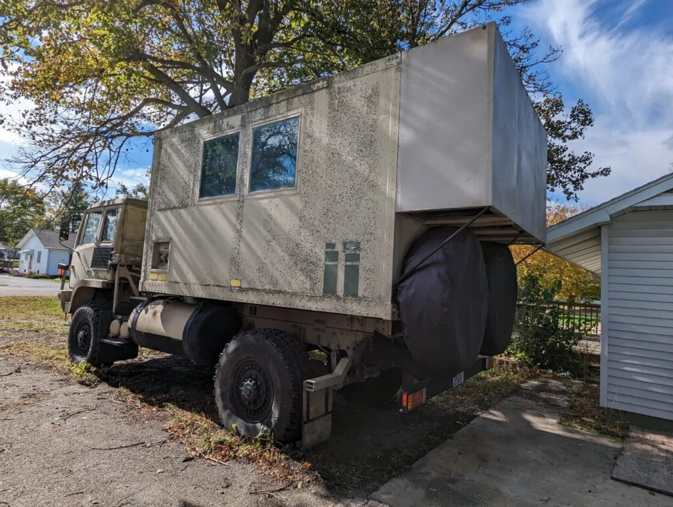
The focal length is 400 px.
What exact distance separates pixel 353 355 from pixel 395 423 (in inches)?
64.5

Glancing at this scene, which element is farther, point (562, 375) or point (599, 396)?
point (562, 375)

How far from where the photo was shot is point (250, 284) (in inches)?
165

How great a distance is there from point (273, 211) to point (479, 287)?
212cm

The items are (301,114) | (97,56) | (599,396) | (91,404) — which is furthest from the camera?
(97,56)

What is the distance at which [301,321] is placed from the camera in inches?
163

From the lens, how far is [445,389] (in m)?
3.83

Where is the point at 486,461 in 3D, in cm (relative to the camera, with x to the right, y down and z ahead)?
(144, 201, 383)

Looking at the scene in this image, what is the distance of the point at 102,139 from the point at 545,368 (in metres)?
11.7

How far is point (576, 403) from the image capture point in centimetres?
590

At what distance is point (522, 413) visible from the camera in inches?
214

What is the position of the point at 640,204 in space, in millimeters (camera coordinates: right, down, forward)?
(3976, -636, 5188)

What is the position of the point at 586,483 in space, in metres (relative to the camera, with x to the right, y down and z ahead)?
(2.20, 2.03, 3.49)

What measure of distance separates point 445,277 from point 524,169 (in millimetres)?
1551

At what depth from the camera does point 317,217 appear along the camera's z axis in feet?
12.3

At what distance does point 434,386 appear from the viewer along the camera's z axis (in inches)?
142

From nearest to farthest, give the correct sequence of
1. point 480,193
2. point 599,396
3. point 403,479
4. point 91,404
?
point 480,193, point 403,479, point 91,404, point 599,396

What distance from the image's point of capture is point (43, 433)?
3932 mm

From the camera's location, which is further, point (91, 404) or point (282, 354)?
point (91, 404)

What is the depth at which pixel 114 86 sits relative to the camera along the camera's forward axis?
10.3m

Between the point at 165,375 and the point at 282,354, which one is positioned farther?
the point at 165,375

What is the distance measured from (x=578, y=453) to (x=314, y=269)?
11.2 ft

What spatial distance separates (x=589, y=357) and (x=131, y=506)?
829 centimetres
